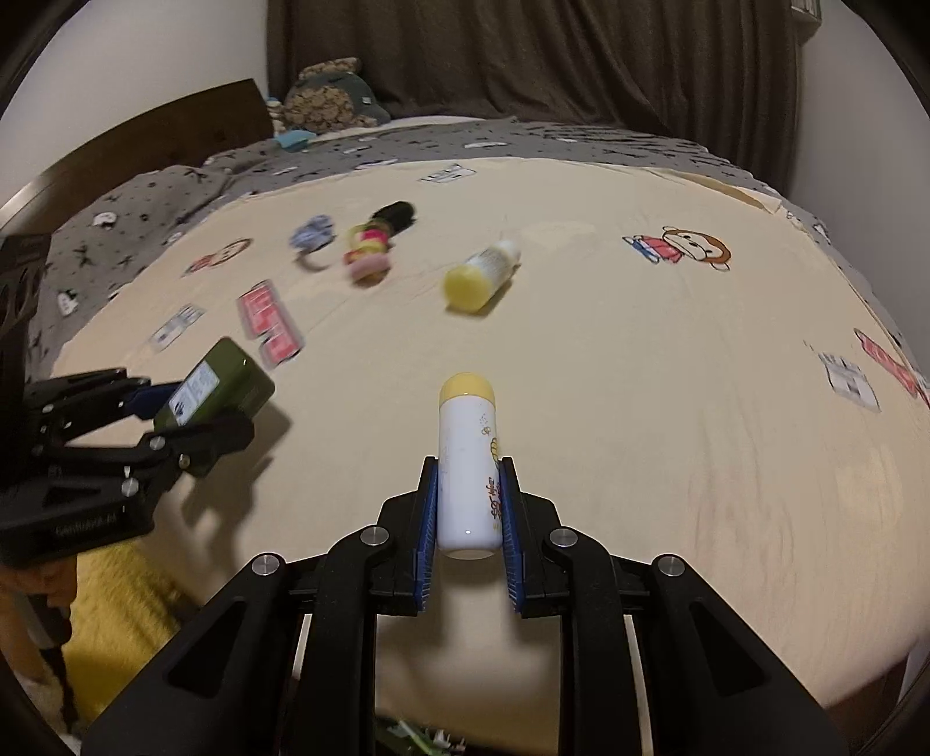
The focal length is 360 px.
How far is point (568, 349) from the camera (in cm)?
19.6
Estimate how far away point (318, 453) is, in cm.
16.3
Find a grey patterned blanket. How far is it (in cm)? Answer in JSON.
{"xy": [523, 145], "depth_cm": 59.6}
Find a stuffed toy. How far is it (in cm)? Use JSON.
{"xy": [328, 98], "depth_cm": 117.2}
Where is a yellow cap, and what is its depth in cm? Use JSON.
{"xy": [467, 389], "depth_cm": 12.7}
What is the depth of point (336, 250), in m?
0.33
